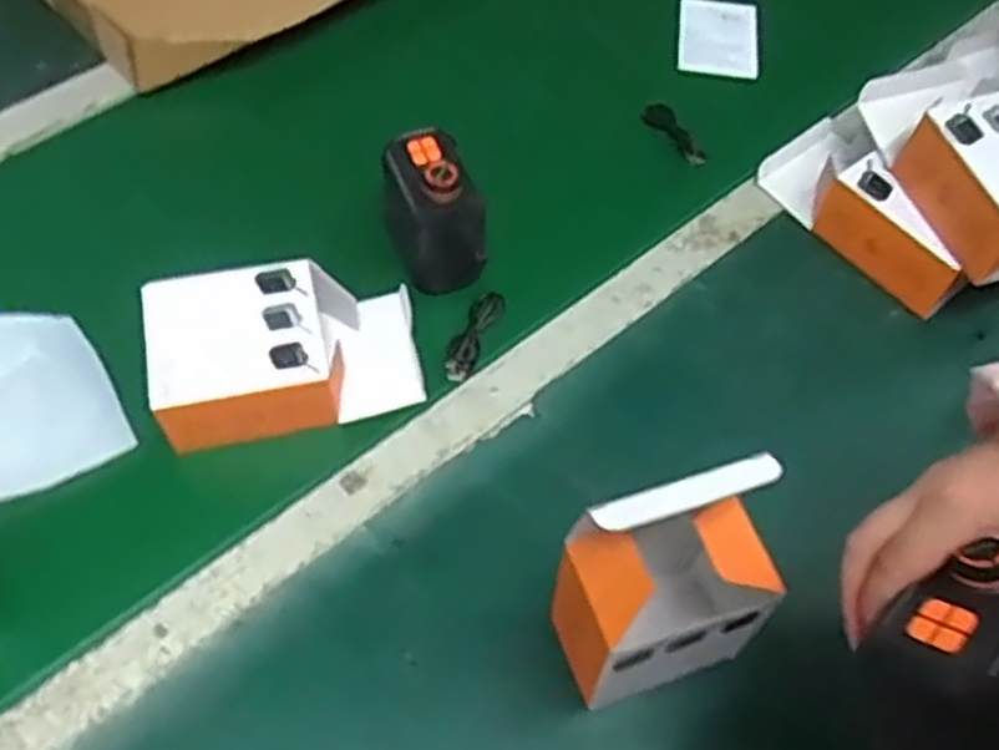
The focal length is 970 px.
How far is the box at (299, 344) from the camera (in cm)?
65.2
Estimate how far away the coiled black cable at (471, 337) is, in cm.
71.0
